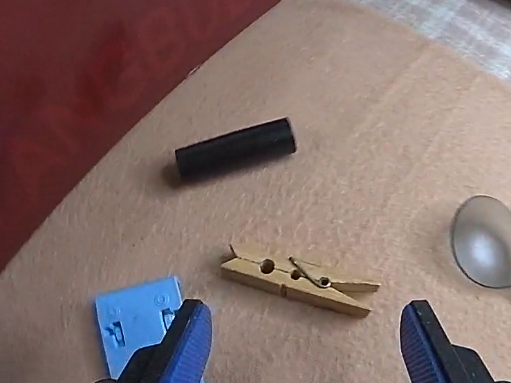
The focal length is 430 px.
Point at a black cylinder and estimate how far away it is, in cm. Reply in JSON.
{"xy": [265, 141], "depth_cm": 18.3}
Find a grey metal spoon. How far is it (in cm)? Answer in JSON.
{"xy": [488, 238], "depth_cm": 16.5}
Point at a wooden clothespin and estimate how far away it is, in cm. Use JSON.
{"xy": [303, 281], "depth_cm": 15.9}
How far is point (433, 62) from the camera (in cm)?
22.4
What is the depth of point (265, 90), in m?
0.213
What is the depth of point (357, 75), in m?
0.218
